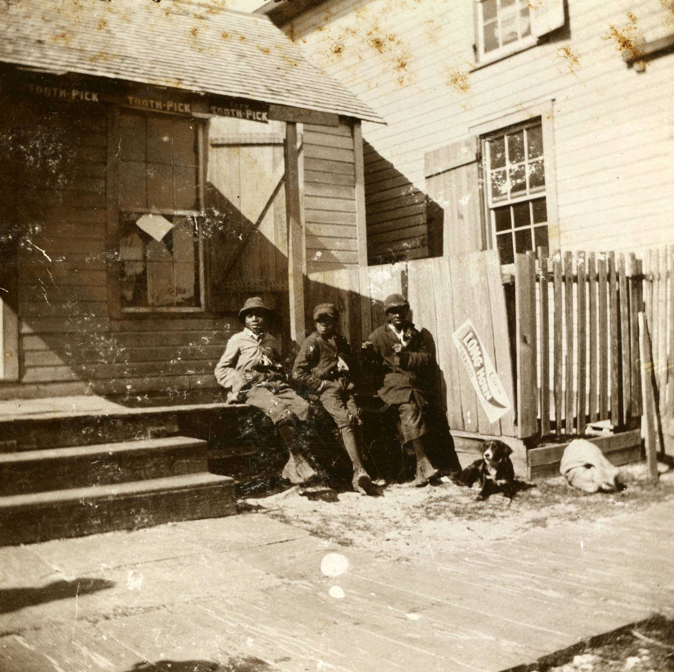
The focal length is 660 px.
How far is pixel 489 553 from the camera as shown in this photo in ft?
13.4

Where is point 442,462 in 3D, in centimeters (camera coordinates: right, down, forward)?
(101, 121, 632)

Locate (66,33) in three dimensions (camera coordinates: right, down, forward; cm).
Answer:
(-251, -280, 611)

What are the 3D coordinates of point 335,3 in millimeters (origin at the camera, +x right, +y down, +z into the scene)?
(-28, -4970, 9844)

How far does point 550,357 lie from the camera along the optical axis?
20.0ft

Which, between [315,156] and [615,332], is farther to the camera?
[315,156]

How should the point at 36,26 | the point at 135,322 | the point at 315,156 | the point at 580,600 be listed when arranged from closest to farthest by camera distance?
the point at 580,600 → the point at 36,26 → the point at 135,322 → the point at 315,156

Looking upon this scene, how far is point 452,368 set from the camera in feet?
20.6

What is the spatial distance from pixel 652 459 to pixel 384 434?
241cm

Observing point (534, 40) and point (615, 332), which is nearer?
point (615, 332)

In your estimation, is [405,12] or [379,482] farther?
[405,12]

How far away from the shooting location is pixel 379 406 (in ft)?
21.3

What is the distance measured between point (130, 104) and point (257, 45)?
11.8 ft

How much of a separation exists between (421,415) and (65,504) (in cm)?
313

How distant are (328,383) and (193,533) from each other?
218cm

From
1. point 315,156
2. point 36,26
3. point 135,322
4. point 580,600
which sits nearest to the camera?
point 580,600

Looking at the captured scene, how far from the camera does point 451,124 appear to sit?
29.5 ft

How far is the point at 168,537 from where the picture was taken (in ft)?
14.3

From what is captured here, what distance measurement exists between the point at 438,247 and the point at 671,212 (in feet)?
11.0

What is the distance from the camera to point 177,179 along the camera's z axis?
7.54m

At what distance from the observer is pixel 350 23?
9820 millimetres

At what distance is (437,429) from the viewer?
6.36 metres

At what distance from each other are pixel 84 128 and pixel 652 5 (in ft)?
18.7
